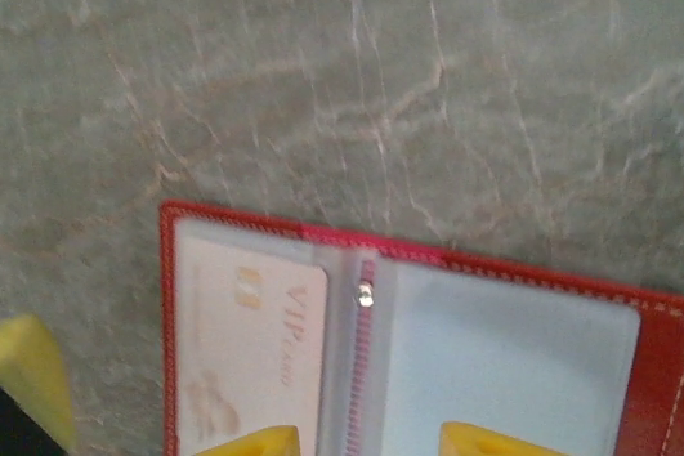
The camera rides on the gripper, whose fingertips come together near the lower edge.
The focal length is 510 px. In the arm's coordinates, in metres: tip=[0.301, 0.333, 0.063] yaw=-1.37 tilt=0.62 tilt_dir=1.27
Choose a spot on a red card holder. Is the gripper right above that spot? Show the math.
Red card holder: pixel (419, 280)
Going straight down, the gripper lands at: (456, 368)
Gap right in the picture ≈ -0.010 m
Gap up in the picture ≈ 0.022 m
Picture right, in the arm's axes = (cos(yaw), sin(yaw)) = (cos(-1.37), sin(-1.37)) = (0.199, -0.980)
Picture up, in the arm's axes = (-sin(yaw), cos(yaw)) = (0.980, 0.199)
Move = gap right * picture right + gap up * picture up = -0.010 * (0.199, -0.980) + 0.022 * (0.980, 0.199) = (0.020, 0.014) m
New position = tip + move = (0.301, 0.333) + (0.020, 0.014) = (0.321, 0.347) m
Length of the move = sqrt(0.020^2 + 0.014^2) = 0.024 m
Lined up (within 0.02 m)? 0.024 >= 0.02, so no
